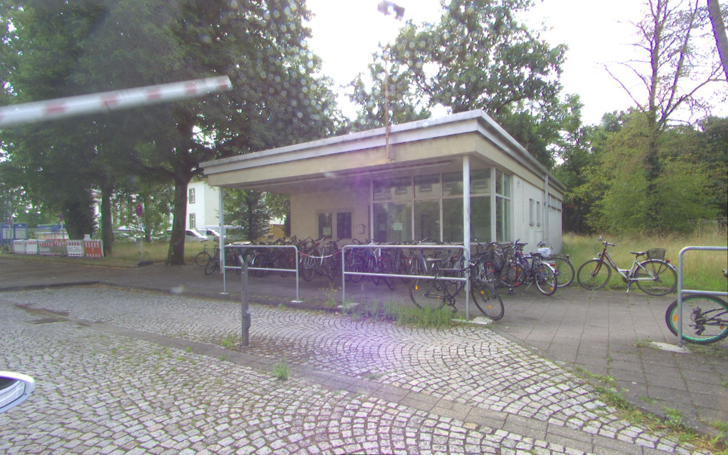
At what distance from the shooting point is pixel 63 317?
794cm

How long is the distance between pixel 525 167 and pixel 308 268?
7977mm

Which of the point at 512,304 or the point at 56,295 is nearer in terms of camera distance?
the point at 512,304

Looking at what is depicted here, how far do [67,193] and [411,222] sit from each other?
1067 inches

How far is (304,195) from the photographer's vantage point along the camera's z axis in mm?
16103

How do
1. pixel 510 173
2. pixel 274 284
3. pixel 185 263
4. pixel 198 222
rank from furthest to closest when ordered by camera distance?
1. pixel 198 222
2. pixel 185 263
3. pixel 510 173
4. pixel 274 284

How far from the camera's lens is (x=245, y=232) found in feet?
139

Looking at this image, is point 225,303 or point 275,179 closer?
point 225,303

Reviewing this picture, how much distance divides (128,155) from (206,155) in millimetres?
3238

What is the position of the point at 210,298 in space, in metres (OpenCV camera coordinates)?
(-3.77, 1.51, 9.13)

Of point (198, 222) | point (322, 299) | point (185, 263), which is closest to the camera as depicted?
point (322, 299)

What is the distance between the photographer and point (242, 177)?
12.2 meters

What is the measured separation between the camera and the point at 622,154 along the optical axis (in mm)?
21805

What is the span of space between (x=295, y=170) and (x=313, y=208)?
4980 millimetres

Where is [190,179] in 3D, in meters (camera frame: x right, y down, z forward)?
(-8.09, -2.44, 17.31)

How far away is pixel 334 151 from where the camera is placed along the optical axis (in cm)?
1000

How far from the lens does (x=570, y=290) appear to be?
8412mm

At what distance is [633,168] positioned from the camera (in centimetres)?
2248

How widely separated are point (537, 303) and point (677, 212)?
19.3m

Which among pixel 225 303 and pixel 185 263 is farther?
pixel 185 263

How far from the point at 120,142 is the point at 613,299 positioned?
1569 cm

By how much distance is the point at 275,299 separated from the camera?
26.6 feet

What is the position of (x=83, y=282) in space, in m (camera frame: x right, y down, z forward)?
(-9.42, 1.54, 12.48)
